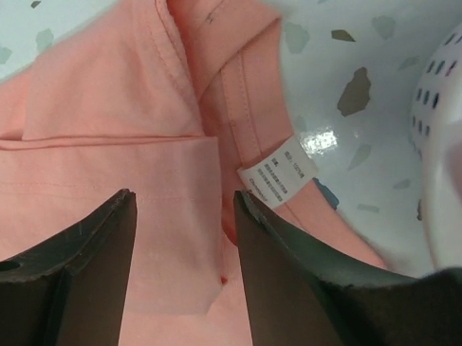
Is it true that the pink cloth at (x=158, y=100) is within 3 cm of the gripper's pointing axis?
Yes
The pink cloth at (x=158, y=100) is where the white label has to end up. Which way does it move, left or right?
Left
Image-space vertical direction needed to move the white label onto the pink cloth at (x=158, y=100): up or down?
Up
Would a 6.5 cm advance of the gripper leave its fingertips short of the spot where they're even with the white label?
No
